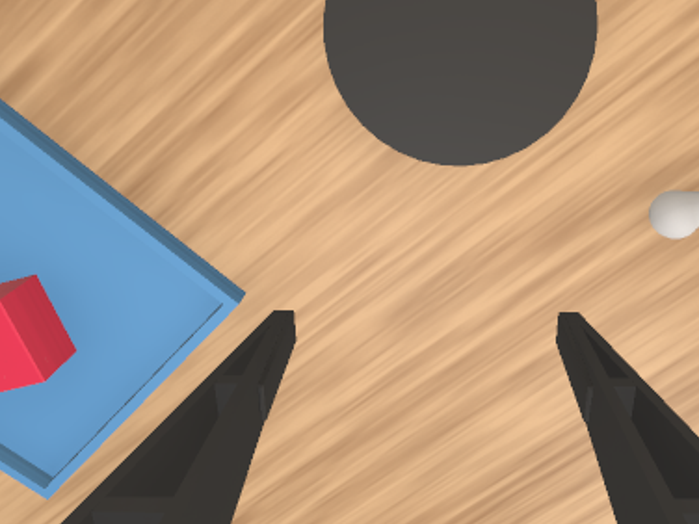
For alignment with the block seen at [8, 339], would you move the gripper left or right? Left
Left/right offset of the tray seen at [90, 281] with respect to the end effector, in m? Left: 0.15 m
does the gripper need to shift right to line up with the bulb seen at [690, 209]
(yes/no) Yes
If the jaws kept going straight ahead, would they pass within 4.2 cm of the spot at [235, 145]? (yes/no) No
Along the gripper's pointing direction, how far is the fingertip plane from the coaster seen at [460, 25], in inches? 4 in
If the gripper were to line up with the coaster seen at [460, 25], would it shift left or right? Right
